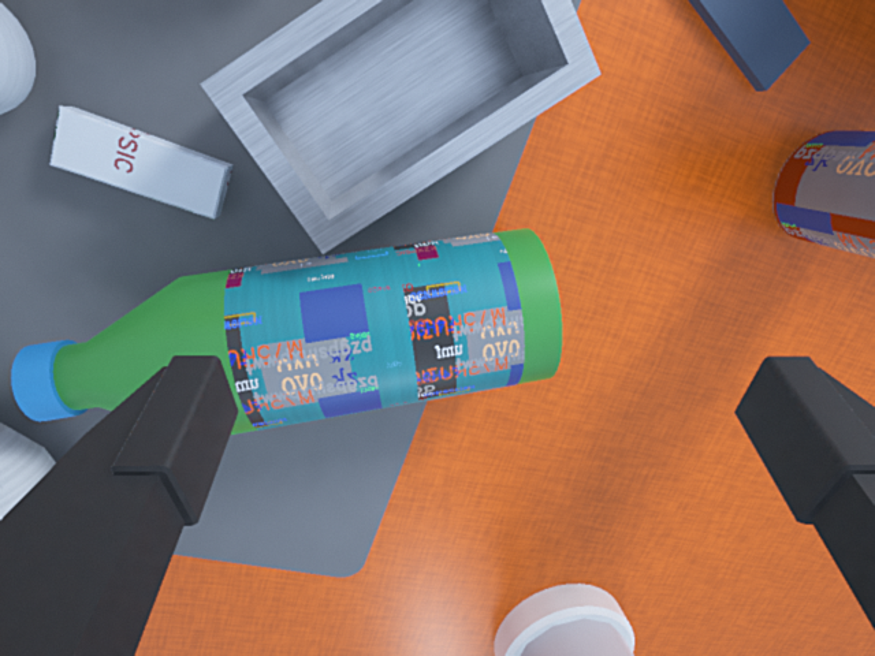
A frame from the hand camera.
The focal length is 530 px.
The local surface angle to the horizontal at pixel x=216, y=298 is 59°.
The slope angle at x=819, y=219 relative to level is 90°.
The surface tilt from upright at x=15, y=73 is 14°.
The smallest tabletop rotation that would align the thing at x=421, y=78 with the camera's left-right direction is 31°.
